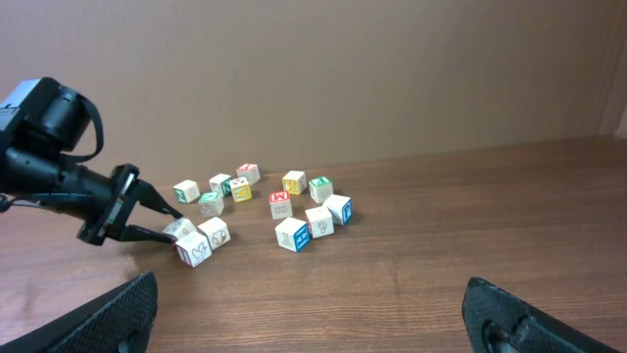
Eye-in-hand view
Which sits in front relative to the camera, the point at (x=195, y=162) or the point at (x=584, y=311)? the point at (x=584, y=311)
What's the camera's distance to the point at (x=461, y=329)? around 11.0 inches
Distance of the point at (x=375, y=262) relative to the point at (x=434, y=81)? around 14.1 inches
